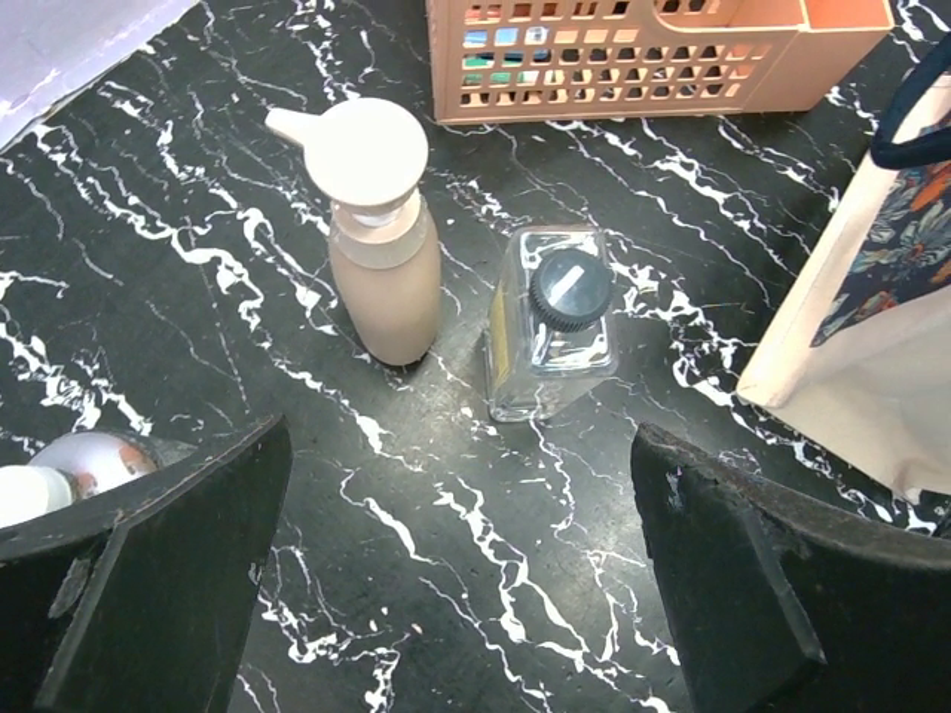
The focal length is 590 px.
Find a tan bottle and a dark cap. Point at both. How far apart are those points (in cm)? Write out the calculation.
Tan bottle: pixel (364, 147), depth ≈ 22.9 cm
Dark cap: pixel (572, 285), depth ≈ 24.7 cm
Difference in the image plane ≈ 10.0 cm
Depth difference = 24.7 - 22.9 = 1.8 cm
Straight-line distance = √(difference in the image plane² + depth difference²) = √(10.0² + 1.8²) = 10.2 cm
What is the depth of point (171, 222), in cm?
43.6
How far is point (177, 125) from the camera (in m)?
0.46
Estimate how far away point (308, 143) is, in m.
0.23
